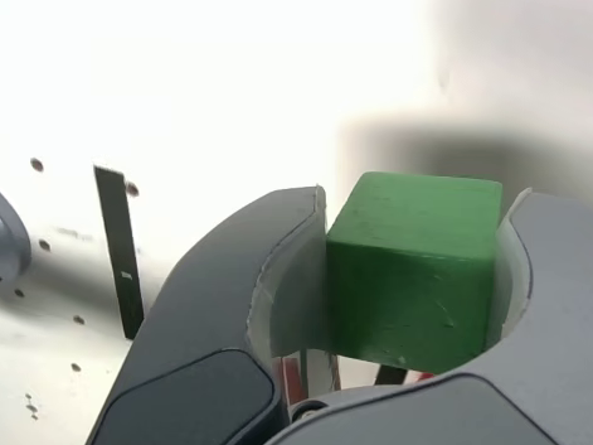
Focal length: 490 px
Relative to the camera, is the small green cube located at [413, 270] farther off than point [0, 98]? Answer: No.
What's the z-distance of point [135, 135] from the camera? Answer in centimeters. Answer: 27.3 centimeters.
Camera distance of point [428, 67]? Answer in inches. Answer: 8.0 inches.
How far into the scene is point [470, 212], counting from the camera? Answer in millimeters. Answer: 119 millimeters.
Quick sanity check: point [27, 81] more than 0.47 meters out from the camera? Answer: No.
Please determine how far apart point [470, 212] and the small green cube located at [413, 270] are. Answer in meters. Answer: 0.023 meters.
